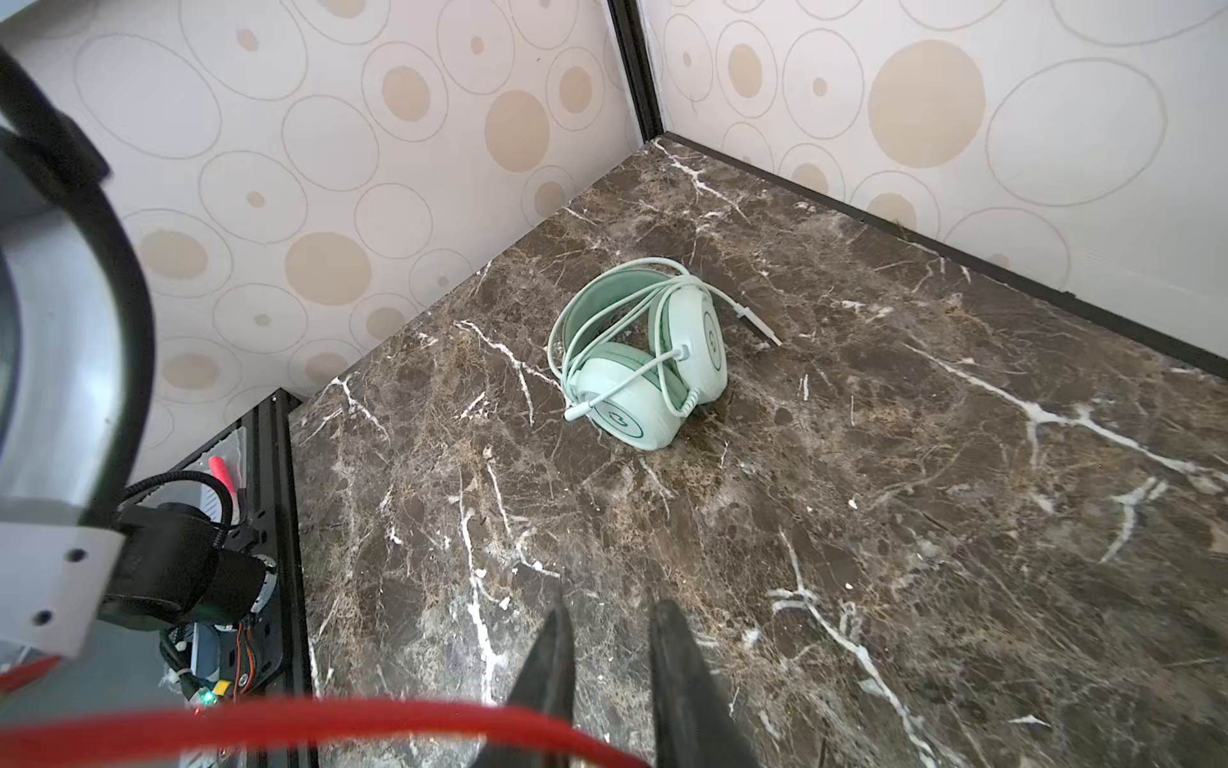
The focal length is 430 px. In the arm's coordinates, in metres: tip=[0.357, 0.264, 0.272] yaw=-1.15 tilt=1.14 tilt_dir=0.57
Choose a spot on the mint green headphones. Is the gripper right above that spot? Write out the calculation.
Mint green headphones: pixel (638, 359)
Spot straight below the gripper: (727, 694)
Gap right in the picture ≈ -0.027 m
Gap up in the picture ≈ 0.203 m
Picture right, in the arm's axes = (cos(yaw), sin(yaw)) = (cos(-1.15), sin(-1.15)) = (0.408, -0.913)
Picture up, in the arm's axes = (-sin(yaw), cos(yaw)) = (0.913, 0.408)
Move = gap right × picture right + gap up × picture up = -0.027 × (0.408, -0.913) + 0.203 × (0.913, 0.408) = (0.174, 0.107) m
Goal = tip + move = (0.357, 0.264) + (0.174, 0.107) = (0.531, 0.371) m
Distance to move = √(0.174² + 0.107²) = 0.204 m
Lined up (within 0.02 m)? 0.204 ≥ 0.02, so no
